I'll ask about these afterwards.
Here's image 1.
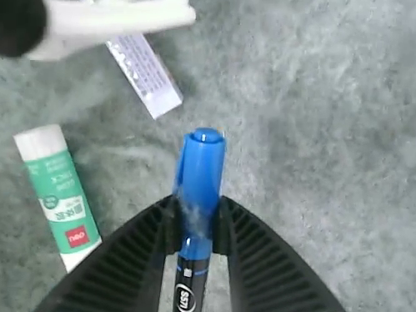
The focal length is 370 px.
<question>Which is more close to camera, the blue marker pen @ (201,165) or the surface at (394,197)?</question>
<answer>The blue marker pen @ (201,165)</answer>
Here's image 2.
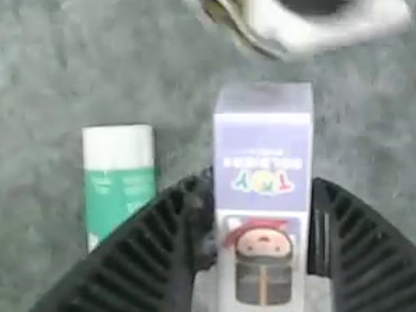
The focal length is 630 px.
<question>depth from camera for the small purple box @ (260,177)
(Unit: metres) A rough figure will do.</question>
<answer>About 0.12 m</answer>
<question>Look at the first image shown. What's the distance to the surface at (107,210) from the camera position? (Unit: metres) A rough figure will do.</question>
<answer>About 0.20 m</answer>
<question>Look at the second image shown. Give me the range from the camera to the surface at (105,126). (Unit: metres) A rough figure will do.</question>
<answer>About 0.21 m</answer>
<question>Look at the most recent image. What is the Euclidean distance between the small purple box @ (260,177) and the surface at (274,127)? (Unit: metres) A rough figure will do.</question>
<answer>About 0.01 m</answer>
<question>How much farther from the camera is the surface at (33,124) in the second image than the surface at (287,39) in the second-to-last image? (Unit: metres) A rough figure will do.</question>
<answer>0.03 m</answer>
